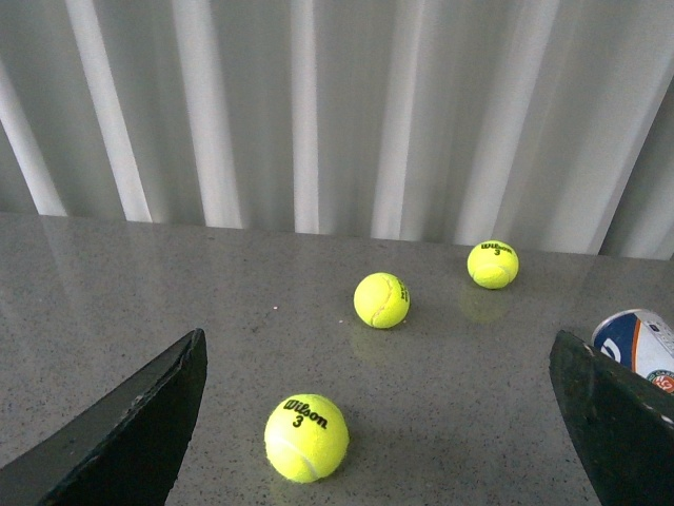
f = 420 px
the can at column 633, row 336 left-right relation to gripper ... right
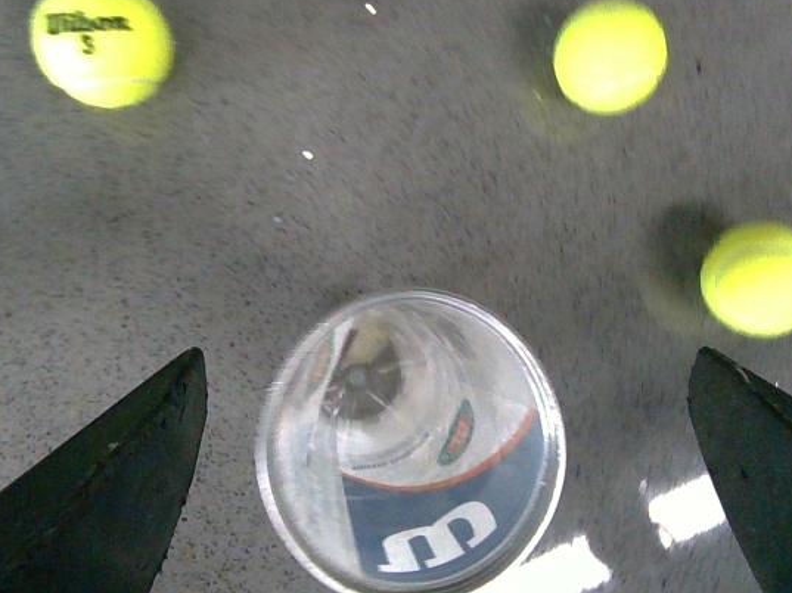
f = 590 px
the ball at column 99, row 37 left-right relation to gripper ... left
